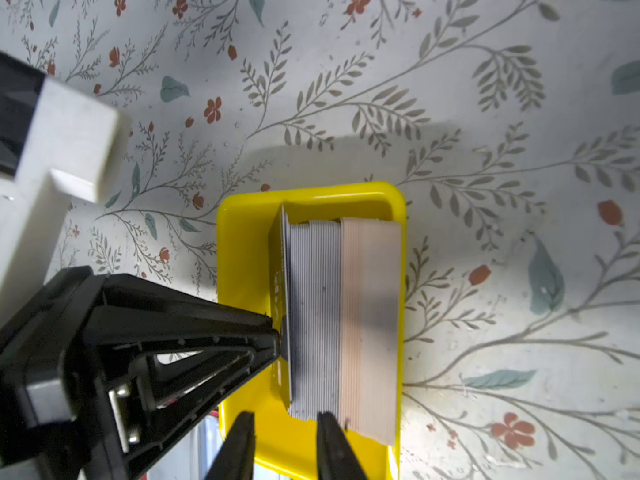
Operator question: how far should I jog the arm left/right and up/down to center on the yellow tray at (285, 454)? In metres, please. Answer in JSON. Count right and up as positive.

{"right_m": -0.003, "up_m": -0.067}

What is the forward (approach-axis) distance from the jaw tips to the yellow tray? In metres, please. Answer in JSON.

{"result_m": 0.035}

